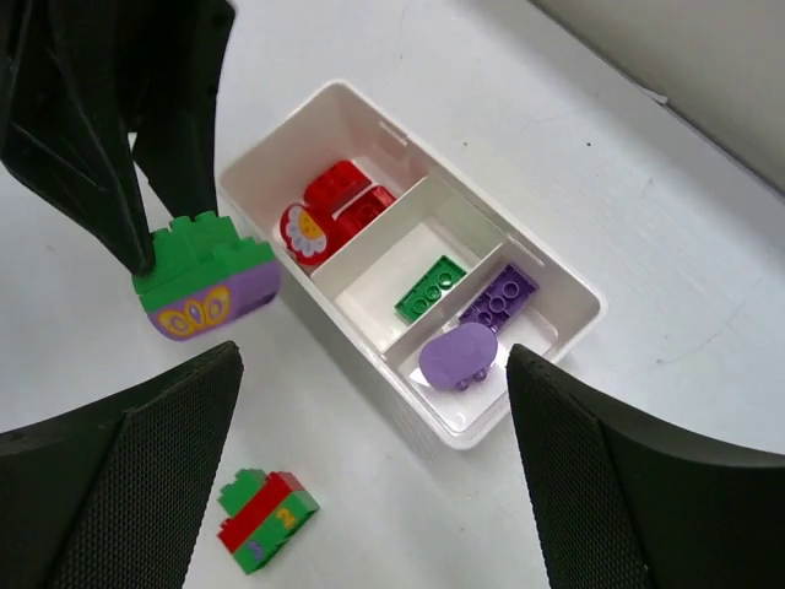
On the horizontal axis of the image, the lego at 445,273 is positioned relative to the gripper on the right.
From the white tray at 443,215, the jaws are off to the left as seen in the photo.
